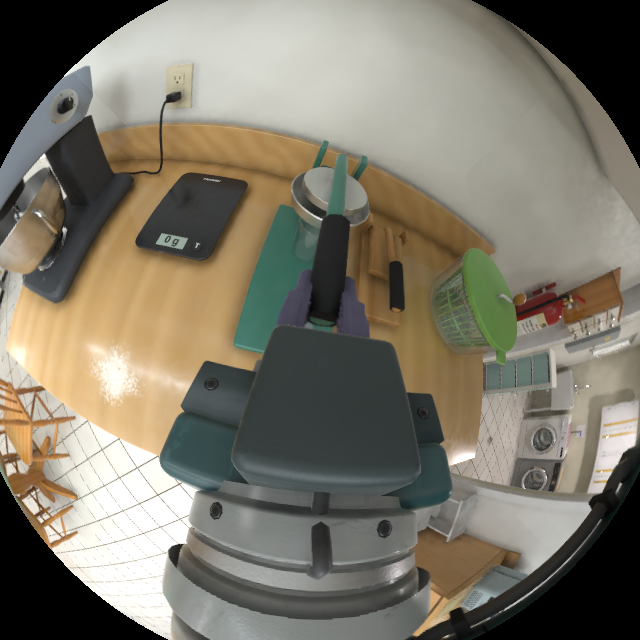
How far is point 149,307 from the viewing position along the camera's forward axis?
10.64 inches

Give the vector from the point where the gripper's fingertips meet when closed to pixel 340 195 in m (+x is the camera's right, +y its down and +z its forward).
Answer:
(0.015, -0.096, 0.023)

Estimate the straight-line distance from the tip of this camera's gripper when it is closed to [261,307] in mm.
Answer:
180

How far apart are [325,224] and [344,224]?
1.5 cm

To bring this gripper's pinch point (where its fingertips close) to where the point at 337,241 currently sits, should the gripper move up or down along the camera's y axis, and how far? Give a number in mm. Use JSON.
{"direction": "up", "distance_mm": 28}

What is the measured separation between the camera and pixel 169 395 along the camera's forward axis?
249 mm

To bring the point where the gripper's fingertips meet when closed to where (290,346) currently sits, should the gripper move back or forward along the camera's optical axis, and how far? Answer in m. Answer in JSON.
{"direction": "back", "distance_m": 0.121}

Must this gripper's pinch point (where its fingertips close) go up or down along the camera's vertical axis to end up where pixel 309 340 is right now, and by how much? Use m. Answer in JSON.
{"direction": "down", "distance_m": 0.034}

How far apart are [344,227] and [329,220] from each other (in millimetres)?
13

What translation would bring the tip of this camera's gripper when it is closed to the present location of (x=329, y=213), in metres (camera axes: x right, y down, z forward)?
(0.003, -0.067, 0.012)

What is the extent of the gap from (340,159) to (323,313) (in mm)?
245

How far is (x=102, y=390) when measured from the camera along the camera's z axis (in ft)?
0.666

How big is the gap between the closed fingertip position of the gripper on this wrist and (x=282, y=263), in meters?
0.208

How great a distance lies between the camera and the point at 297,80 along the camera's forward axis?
8.22 inches

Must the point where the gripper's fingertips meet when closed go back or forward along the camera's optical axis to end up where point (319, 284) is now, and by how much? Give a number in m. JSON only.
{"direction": "back", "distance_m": 0.031}

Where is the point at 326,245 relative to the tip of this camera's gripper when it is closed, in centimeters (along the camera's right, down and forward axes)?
(-0.1, -2.4, -1.8)

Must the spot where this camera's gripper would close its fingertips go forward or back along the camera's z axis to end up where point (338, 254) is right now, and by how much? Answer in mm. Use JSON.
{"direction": "back", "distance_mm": 21}

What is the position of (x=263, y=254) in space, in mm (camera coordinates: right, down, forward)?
(-96, -112, 344)

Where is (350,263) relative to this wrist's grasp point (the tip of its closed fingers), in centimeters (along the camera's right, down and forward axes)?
(5.6, -8.3, 24.7)

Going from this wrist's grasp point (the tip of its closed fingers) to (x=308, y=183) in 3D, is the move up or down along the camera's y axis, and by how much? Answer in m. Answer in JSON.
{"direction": "up", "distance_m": 0.128}
